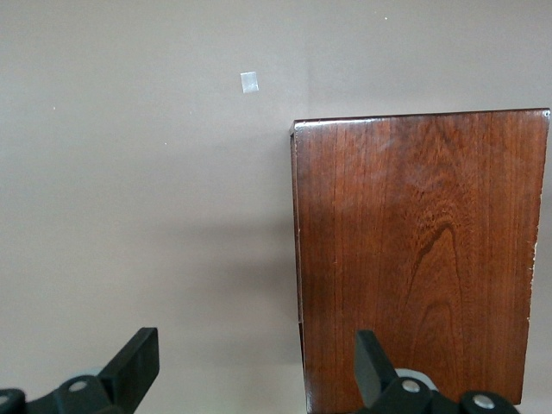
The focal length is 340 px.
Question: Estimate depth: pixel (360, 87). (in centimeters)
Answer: 52.5 cm

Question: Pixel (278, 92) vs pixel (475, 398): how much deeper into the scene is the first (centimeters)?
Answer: 43.1 cm

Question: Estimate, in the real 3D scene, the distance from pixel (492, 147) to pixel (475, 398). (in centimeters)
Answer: 31.5 cm

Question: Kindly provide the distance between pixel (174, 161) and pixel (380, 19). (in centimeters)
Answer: 39.1 cm

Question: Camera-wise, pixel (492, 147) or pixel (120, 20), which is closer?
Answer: pixel (492, 147)

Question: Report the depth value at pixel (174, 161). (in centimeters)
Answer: 54.8 cm

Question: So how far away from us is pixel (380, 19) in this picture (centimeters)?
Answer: 50.6 cm

